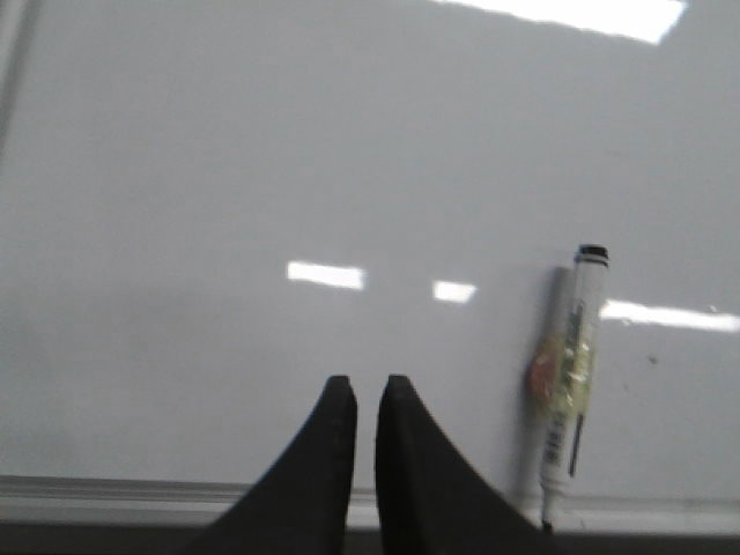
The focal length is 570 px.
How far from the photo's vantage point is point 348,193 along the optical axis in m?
0.281

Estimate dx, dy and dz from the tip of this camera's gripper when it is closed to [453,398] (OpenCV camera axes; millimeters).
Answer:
(42, 38, 167)

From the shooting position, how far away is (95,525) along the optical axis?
248 millimetres

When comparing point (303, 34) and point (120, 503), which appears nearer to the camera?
point (120, 503)

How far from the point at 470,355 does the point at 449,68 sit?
14.7 cm

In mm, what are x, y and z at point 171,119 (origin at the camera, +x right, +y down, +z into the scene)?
(-93, -63, 269)

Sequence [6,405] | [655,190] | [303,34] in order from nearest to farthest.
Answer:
[6,405] → [303,34] → [655,190]

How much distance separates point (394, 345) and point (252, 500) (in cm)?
21.1

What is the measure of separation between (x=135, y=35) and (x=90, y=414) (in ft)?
0.572

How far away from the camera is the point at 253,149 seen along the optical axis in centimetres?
27.5

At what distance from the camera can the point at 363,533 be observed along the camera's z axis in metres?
0.273

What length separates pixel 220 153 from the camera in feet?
0.892

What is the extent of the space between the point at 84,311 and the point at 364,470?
0.191 meters

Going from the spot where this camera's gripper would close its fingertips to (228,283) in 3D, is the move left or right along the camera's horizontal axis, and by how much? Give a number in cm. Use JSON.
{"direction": "left", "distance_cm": 6.6}

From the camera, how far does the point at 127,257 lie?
0.853 feet

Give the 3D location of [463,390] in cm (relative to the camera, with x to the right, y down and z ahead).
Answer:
(4.6, 6.8, 28.4)

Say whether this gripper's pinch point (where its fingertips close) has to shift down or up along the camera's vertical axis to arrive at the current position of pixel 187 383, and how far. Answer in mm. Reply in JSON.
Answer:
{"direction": "down", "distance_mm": 26}

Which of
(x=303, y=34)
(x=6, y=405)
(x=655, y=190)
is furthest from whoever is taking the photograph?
(x=655, y=190)

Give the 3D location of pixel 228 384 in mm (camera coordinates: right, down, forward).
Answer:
(-66, 60, 264)

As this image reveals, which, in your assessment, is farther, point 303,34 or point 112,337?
point 303,34

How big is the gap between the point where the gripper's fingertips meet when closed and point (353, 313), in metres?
0.161

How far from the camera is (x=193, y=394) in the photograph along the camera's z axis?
0.858 feet

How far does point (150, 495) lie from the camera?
0.254 m

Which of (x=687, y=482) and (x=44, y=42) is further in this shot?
(x=687, y=482)

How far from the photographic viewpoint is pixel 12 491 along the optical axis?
243 millimetres

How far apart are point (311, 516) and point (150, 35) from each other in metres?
0.262

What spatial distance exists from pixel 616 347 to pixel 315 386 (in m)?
0.158
